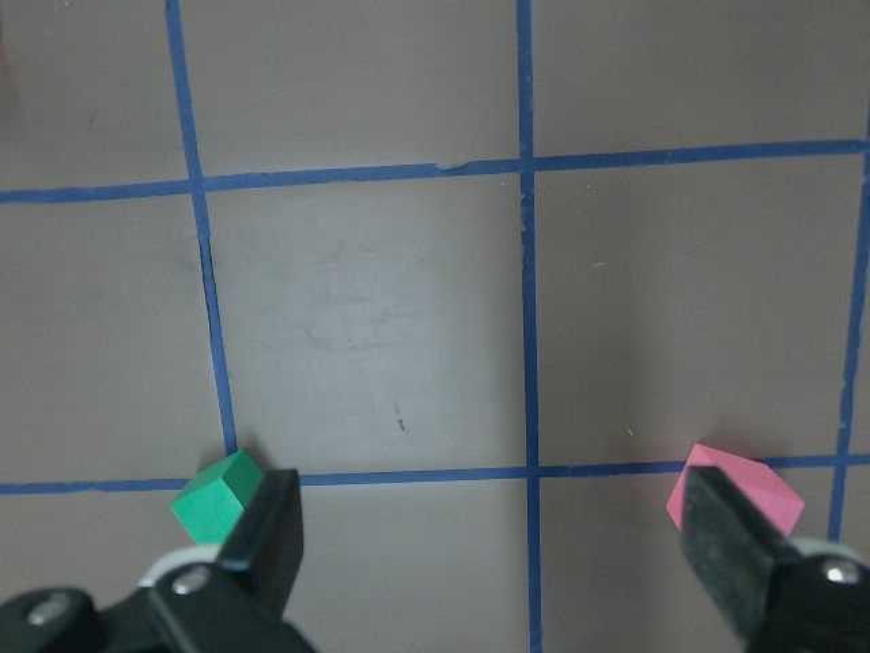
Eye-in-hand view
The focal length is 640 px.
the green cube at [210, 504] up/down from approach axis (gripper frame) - 0.151 m down
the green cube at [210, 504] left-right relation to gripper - left
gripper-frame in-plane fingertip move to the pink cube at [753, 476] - 0.204 m right; 0.131 m down
